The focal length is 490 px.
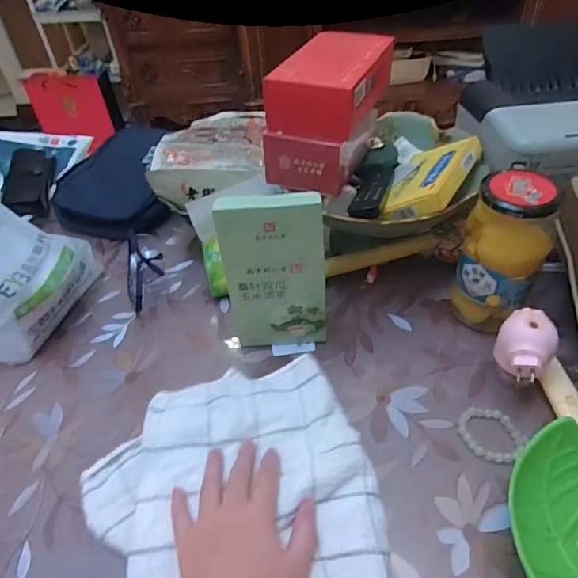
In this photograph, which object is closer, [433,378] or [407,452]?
[407,452]

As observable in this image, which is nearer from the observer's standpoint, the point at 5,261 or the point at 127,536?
the point at 127,536

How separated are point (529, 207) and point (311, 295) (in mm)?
249

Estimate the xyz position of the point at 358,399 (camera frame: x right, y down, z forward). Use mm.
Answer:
(80, 127, 561)

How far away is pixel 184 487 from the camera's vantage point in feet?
1.61

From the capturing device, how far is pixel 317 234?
51.1 cm

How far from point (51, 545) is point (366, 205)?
48.9cm

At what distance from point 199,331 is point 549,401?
16.79 inches

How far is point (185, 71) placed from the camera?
1.95 meters

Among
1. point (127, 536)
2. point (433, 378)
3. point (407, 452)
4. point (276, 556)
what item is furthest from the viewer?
point (433, 378)

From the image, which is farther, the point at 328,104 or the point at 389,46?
the point at 389,46

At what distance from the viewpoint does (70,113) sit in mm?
2025

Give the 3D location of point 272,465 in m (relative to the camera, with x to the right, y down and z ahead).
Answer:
(-0.016, 0.177, 0.489)

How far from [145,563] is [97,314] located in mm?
361

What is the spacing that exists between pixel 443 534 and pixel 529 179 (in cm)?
37.5

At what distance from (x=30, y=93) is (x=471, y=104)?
1.88 metres

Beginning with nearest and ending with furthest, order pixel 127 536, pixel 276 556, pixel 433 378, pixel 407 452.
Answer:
pixel 276 556 → pixel 127 536 → pixel 407 452 → pixel 433 378

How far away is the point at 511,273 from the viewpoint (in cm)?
55.0

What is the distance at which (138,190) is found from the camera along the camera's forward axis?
842mm

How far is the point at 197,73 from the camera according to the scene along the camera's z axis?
1933 millimetres

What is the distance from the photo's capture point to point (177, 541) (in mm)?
430

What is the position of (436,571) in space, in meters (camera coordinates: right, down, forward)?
(0.131, 0.250, 0.431)

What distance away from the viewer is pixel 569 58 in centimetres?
76.2
